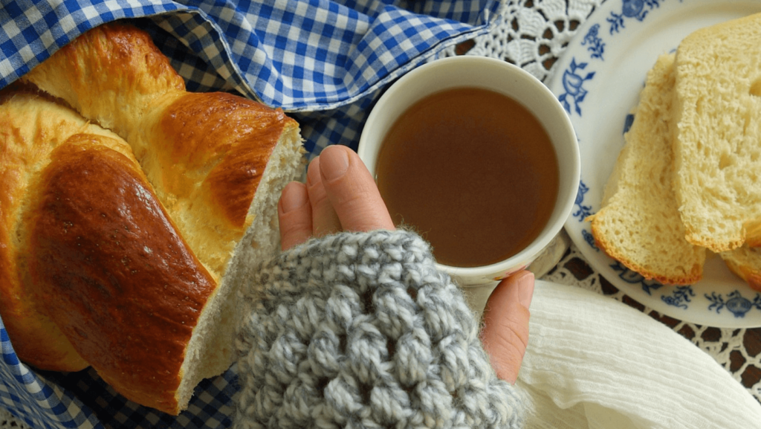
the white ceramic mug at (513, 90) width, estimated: 8.9 centimeters.
